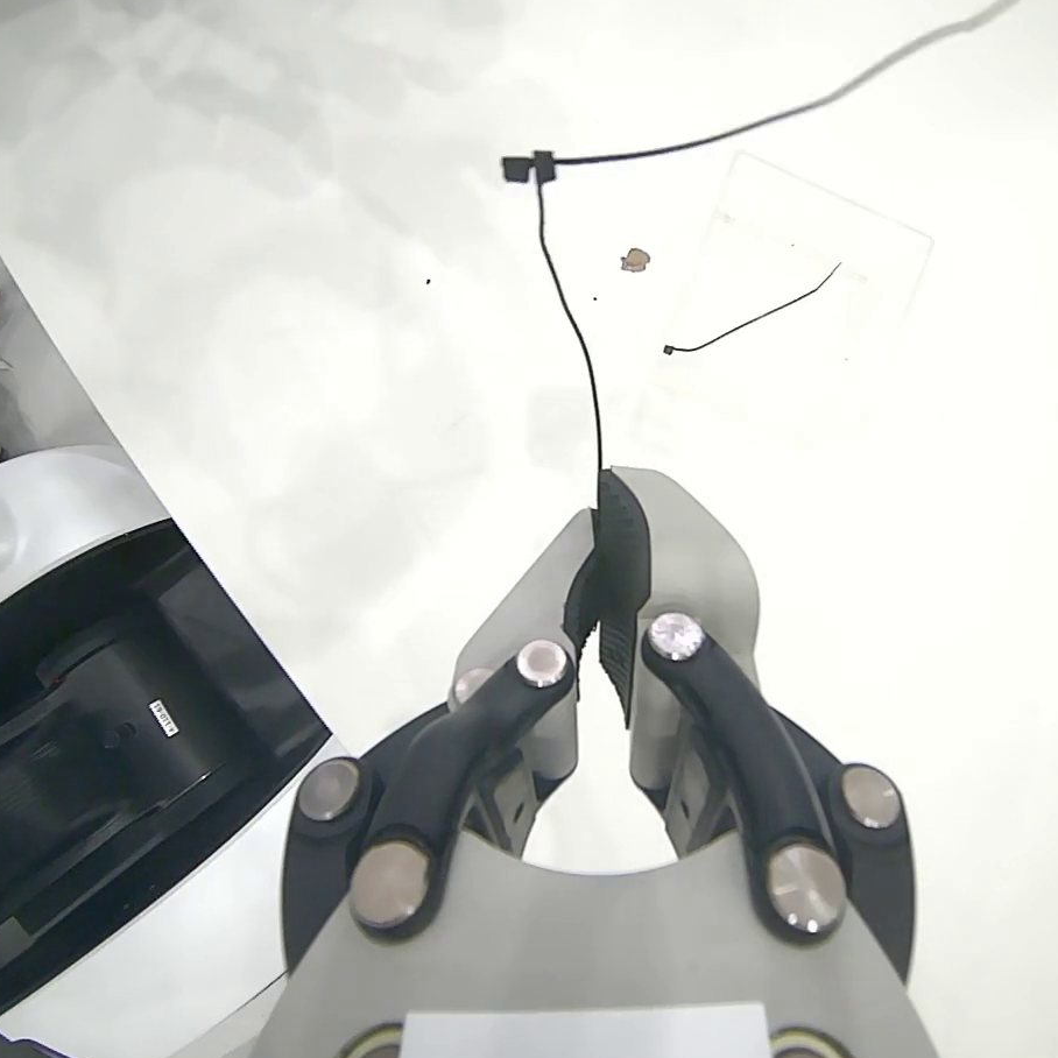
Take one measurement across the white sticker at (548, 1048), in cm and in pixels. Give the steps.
Actual size ~ 3.2 cm
Edges: (403, 1048), (769, 1048)
Size in the image = 769 - 403 = 366 px
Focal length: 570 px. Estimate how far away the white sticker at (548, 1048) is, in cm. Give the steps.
Depth = focal length * actual size / size in the image = 570 * 3.2 / 366 = 5.0 cm
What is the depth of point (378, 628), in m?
0.257
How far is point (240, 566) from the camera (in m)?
0.254
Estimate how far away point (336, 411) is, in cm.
26.0
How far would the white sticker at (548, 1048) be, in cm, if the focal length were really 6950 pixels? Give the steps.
Depth = focal length * actual size / size in the image = 6950 * 3.2 / 366 = 60.8 cm
